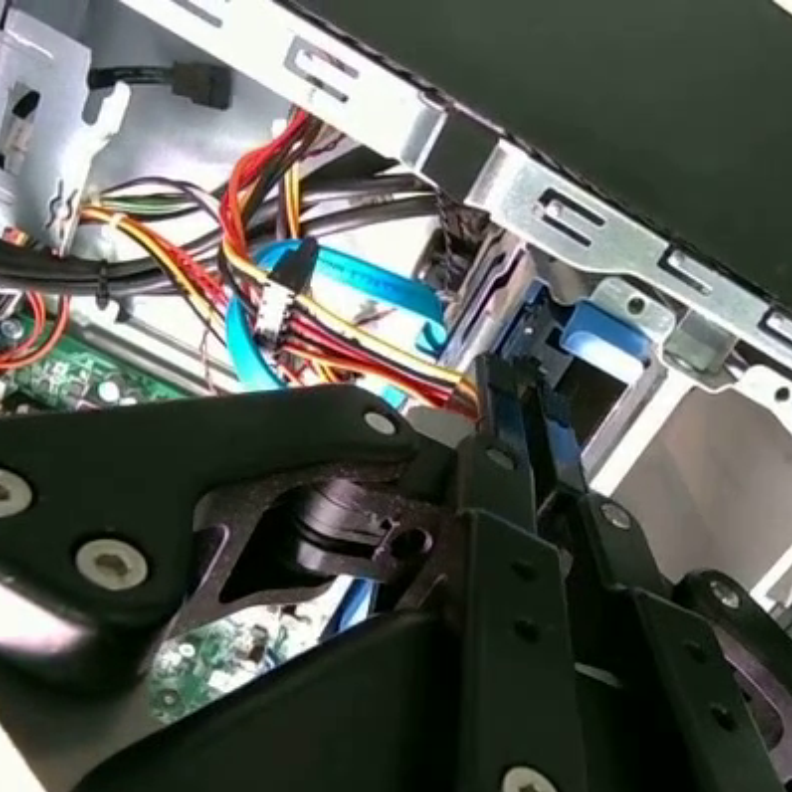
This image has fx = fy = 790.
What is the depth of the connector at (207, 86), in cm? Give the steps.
Actual span ≈ 2.1 cm
Endpoints: (171, 85), (230, 88)
Span in pixels = √((230 − 171)² + (88 − 85)²) = 59 px
Distance = focal length × actual span / span in pixels = 790 × 2.1 / 59 = 28.1 cm
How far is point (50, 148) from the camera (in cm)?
23.6
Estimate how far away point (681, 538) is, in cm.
26.4
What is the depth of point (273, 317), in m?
0.163
